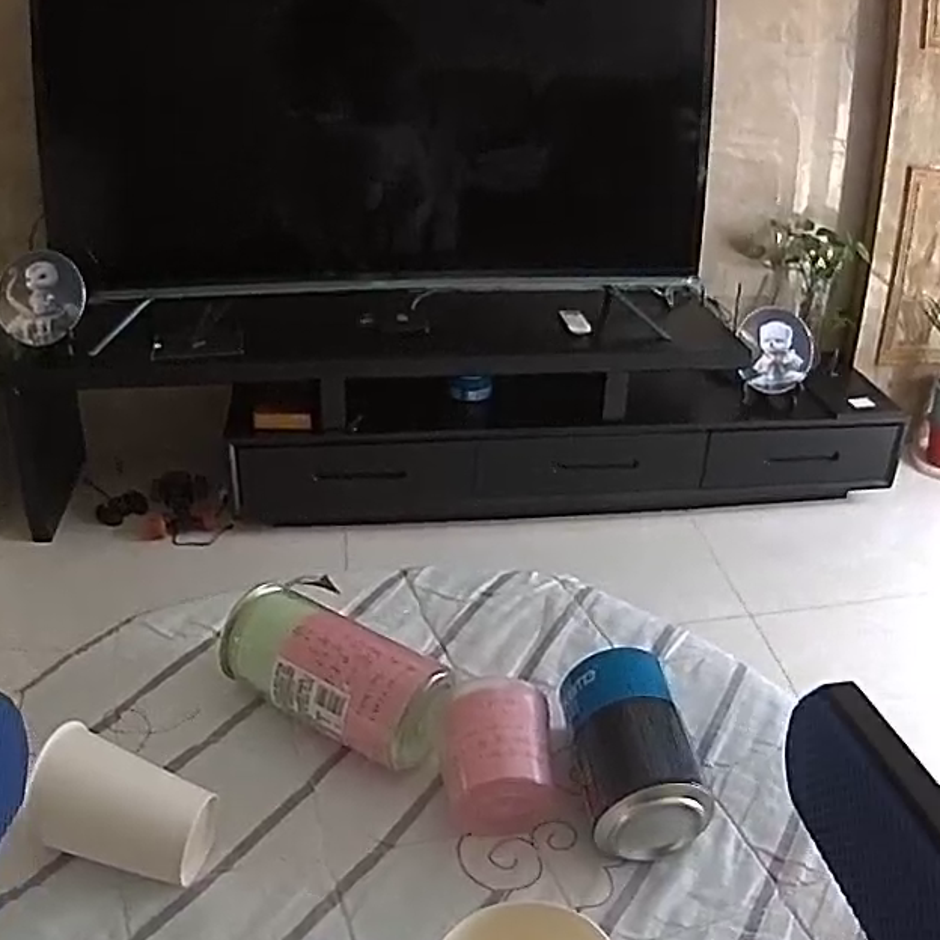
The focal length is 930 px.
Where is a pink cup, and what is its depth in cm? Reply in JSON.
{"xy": [491, 734], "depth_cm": 46.5}
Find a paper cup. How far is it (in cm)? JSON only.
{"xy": [98, 802], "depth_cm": 41.5}
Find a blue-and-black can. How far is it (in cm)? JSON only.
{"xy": [650, 802], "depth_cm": 42.3}
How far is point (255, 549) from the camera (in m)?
1.928
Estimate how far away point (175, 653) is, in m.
0.592
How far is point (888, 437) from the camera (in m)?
1.990
